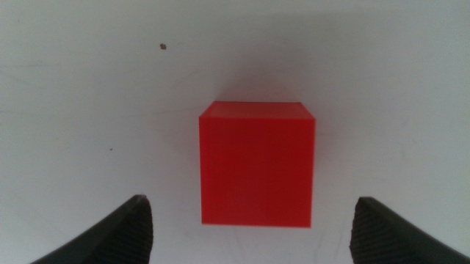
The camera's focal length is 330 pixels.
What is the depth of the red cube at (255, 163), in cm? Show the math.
True size ≈ 4.5 cm
Opposite edges: (200, 163), (313, 165)
Size in the image = √((313 − 200)² + (165 − 163)²) = 113 px
Distance from the camera = focal length × true size / size in the image = 330 × 4.5 / 113 = 13.1 cm
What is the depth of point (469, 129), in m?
0.178
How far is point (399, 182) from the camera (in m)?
0.185
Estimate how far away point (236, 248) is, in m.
0.200
